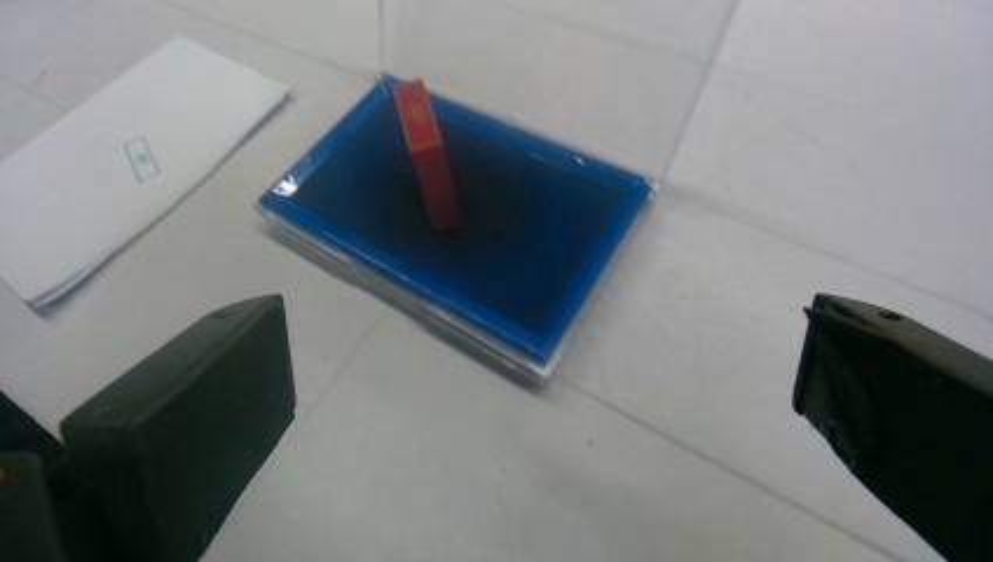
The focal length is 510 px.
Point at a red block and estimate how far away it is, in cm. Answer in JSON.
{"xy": [425, 146], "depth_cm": 15.2}
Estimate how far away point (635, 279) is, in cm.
19.0
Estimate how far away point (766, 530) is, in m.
0.147
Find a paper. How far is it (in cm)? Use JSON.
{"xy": [111, 167], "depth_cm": 24.2}
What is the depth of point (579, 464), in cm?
16.0
